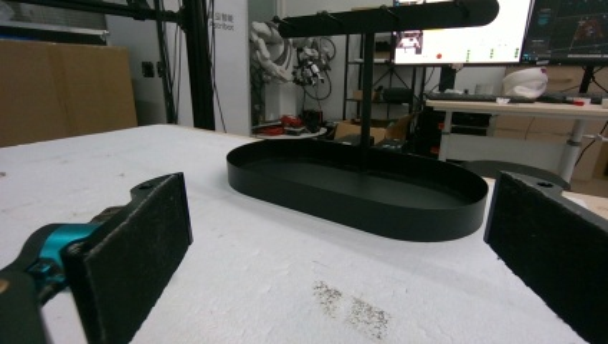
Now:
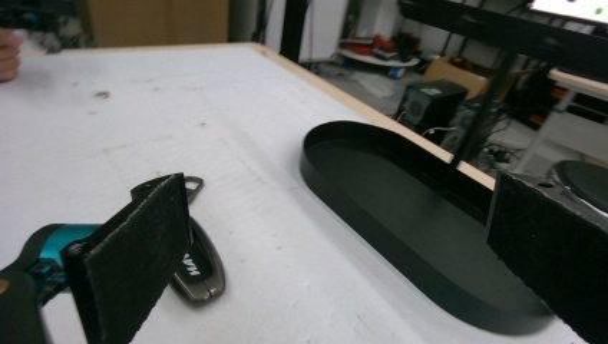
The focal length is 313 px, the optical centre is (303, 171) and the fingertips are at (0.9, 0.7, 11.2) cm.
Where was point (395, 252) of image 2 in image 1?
[334, 208]
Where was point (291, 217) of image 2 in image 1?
[229, 214]
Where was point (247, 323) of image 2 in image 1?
[200, 293]
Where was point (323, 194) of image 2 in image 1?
[255, 190]
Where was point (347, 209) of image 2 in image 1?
[281, 191]
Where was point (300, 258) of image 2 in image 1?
[245, 238]
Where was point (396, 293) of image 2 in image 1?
[346, 239]
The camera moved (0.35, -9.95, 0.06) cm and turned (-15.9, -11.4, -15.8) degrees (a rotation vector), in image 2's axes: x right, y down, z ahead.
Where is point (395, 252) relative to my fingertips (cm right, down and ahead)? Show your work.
Same point in image 1: (334, 208)
Lens distortion: small
With the camera's turn undone = (334, 208) rotated by (15.9, 11.4, 15.8) degrees = (399, 137)
Disparity in y = 137 - 252 = -115 px
Pixels from centre = 137 - 171 = -34 px
Depth = (focal length * move down - pixels from centre * move ahead) / disparity = (313 * (-9.95) - (-34) * 0.06) / (-115) = (-3114.35 - (-2.04)) / (-115) = -3112.31 / (-115) = 27.1 cm
Right of the camera = (x - centre x) * depth / focal length = (395 - 303) * 27.1 / 313 = 8.0 cm
Down from the camera = (y - centre y) * depth / focal length = (252 - 171) * 27.1 / 313 = 7.0 cm
From the fingertips = (right, down, depth) - fingertips = (8.0, 7.0, 27.1) - (0.9, 0.7, 11.2) = (7.1, 6.3, 15.9) cm
If I closed now, would that point be between the fingertips? no
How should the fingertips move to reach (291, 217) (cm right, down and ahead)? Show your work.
Same point in image 1: (229, 214)
Lens distortion: small
With the camera's turn undone = (229, 214) rotated by (15.9, 11.4, 15.8) degrees = (295, 114)
Disparity in y = 114 - 217 = -103 px
Pixels from centre = 114 - 171 = -57 px
Depth = (focal length * move down - pixels from centre * move ahead) / disparity = (313 * (-9.95) - (-57) * 0.06) / (-103) = (-3114.35 - (-3.42)) / (-103) = -3110.93 / (-103) = 30.2 cm
Right of the camera = (x - centre x) * depth / focal length = (291 - 303) * 30.2 / 313 = -1.2 cm
Down from the camera = (y - centre y) * depth / focal length = (217 - 171) * 30.2 / 313 = 4.4 cm
From the fingertips = (right, down, depth) - fingertips = (-1.2, 4.4, 30.2) - (0.9, 0.7, 11.2) = (-2.1, 3.7, 19.0) cm
If I closed now, would that point be between the fingertips? no
